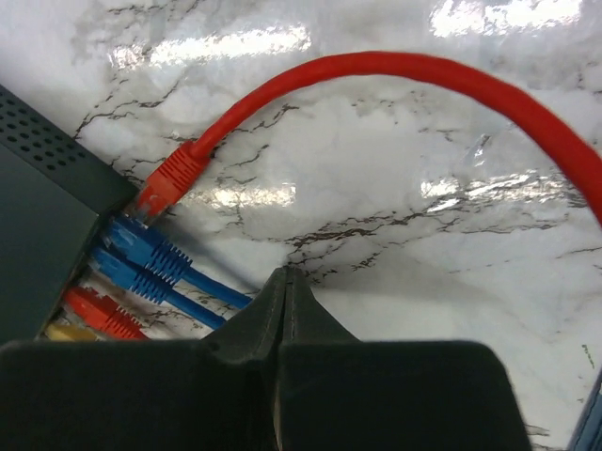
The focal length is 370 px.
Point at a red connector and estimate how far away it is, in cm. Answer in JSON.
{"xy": [99, 310], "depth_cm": 16.0}
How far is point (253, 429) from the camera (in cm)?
6.0
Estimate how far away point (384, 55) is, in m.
0.11
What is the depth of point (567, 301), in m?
0.14
